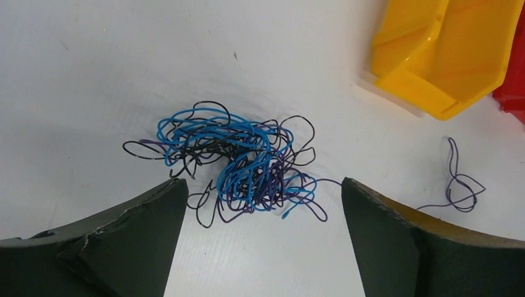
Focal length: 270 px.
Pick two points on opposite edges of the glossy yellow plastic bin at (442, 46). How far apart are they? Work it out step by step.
Physical size ≈ 13.6 cm
Opposite edges: (373, 60), (508, 60)
Size in the image = 508 − 373 = 135 px
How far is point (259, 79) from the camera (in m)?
0.254
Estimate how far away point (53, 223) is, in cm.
19.8
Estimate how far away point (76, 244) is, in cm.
6.4
